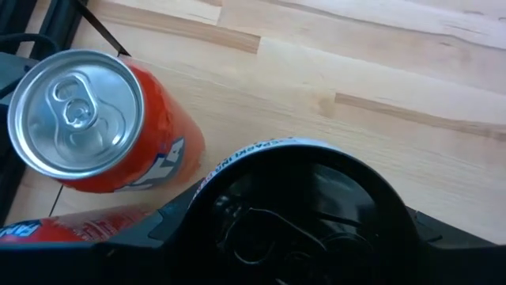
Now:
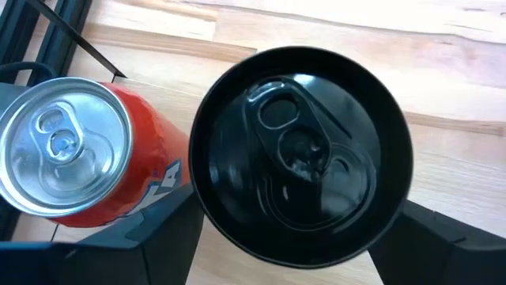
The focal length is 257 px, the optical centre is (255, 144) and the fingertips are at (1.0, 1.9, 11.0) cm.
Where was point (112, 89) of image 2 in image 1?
[126, 64]
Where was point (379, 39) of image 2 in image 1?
[380, 35]
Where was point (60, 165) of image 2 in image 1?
[75, 131]
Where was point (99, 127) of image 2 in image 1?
[113, 99]
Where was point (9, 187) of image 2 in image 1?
[25, 147]
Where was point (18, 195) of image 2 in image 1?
[33, 156]
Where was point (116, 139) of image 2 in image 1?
[128, 112]
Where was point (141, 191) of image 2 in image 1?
[149, 161]
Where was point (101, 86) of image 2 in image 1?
[116, 60]
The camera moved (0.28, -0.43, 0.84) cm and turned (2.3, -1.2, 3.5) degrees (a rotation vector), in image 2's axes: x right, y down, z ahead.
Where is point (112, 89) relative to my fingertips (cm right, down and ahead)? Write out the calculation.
Same point in image 1: (126, 64)
Lens distortion: small
With the camera's turn undone = (126, 64) rotated by (-2.3, 1.2, -3.5) degrees = (130, 84)
Disparity in x = 130 - 112 = 18 px
Pixels from centre = 130 - 255 = -125 px
Depth = (focal length · move right - pixels from centre · move ahead) / disparity = (257 · 0.28 - (-125) · 0.84) / 18 = (71.96 - (-105)) / 18 = 176.96 / 18 = 9.8 cm
Right of the camera = (x - centre x) · depth / focal length = (112 - 255) · 9.8 / 257 = -5.5 cm
Down from the camera = (y - centre y) · depth / focal length = (89 - 144) · 9.8 / 257 = -2.1 cm
From the fingertips = (right, down, depth) - fingertips = (-5.5, -2.1, 9.8) - (1.0, 1.9, 11.0) = (-6.5, -4.0, -1.2) cm
Between the fingers? no
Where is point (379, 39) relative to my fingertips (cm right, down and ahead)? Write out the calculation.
Same point in image 1: (380, 35)
Lens distortion: small
With the camera's turn undone = (380, 35) rotated by (-2.3, 1.2, -3.5) degrees = (378, 38)
Disparity in x = 378 - 379 = -1 px, too small to triangulate
Estimated depth ≈ 28.7 cm
Right of the camera ≈ 14.0 cm
Down from the camera ≈ -11.9 cm
From the fingertips = (right, down, depth) - fingertips = (14.0, -11.9, 28.7) - (1.0, 1.9, 11.0) = (13.0, -13.8, 17.7) cm
Between the fingers? no
